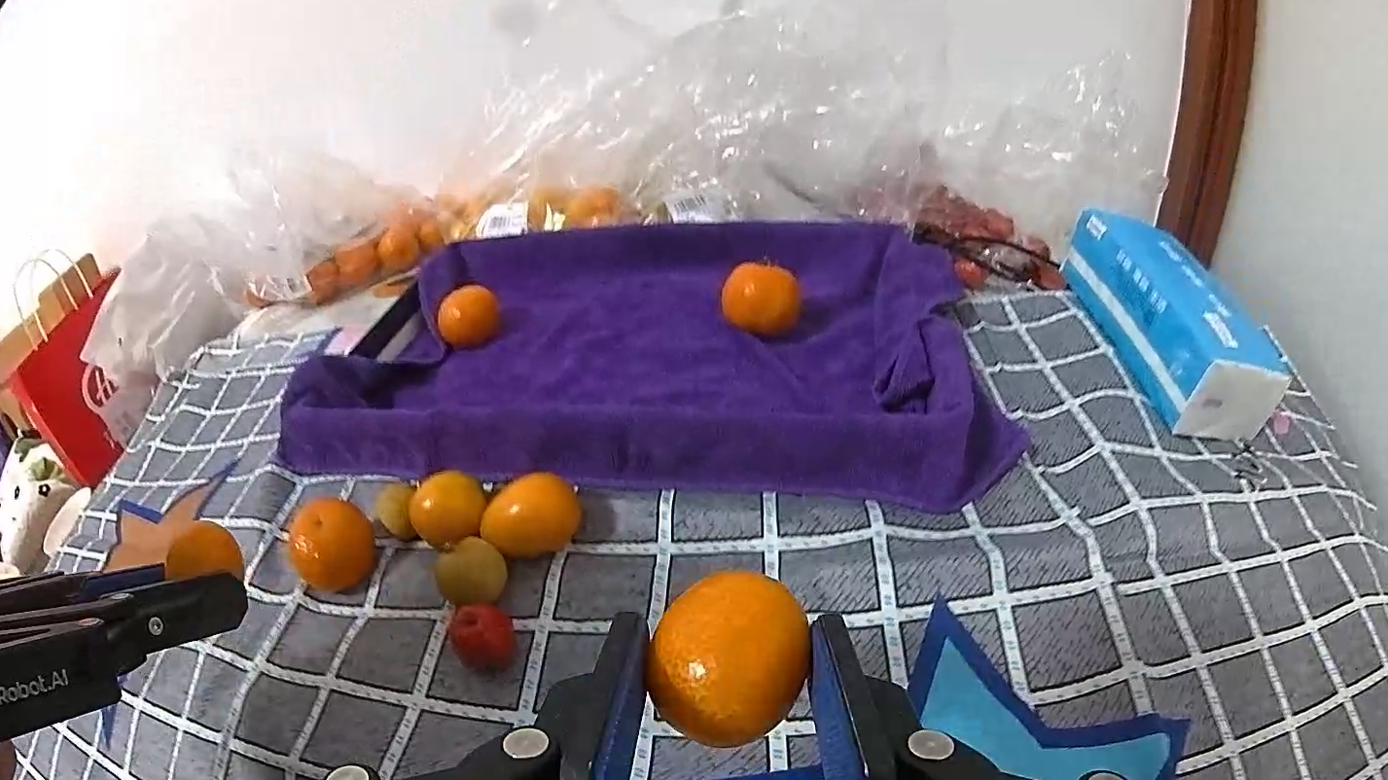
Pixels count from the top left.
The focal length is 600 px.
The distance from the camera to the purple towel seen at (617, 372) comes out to 310 mm.
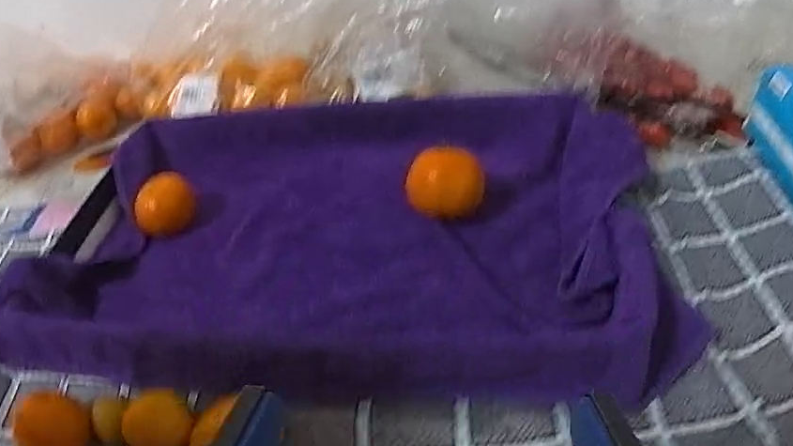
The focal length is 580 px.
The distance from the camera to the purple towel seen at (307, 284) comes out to 303 mm.
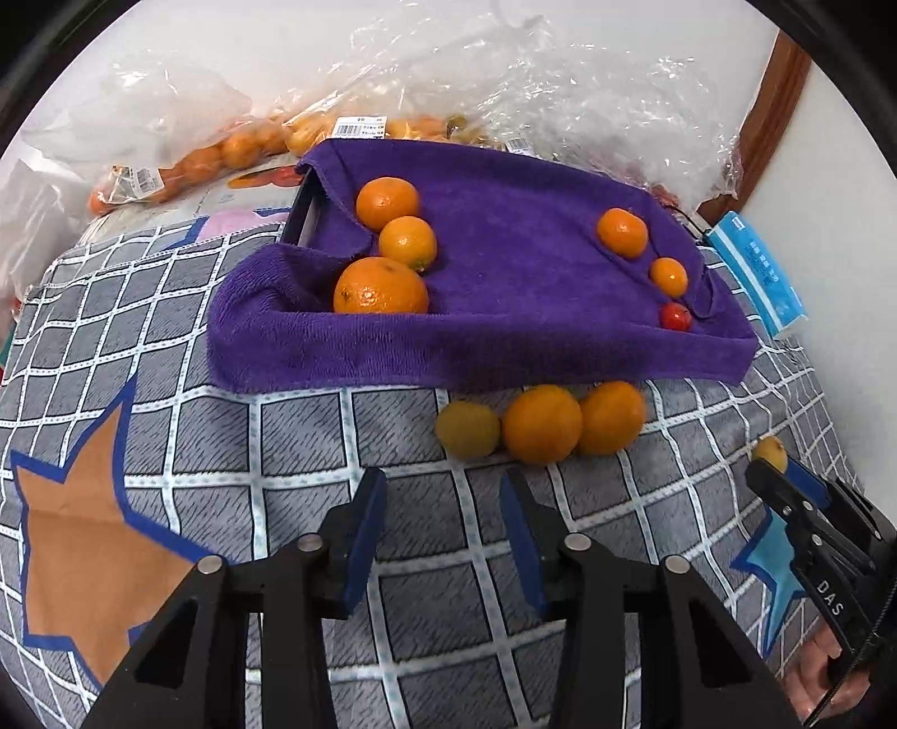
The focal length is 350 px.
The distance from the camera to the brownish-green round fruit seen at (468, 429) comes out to 130 mm.
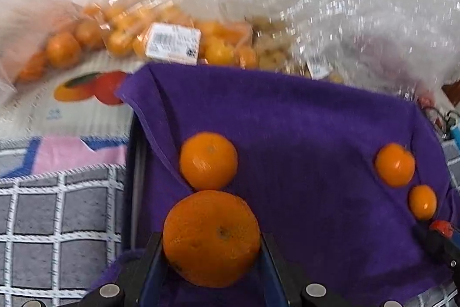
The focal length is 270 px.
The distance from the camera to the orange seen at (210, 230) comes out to 99 mm.
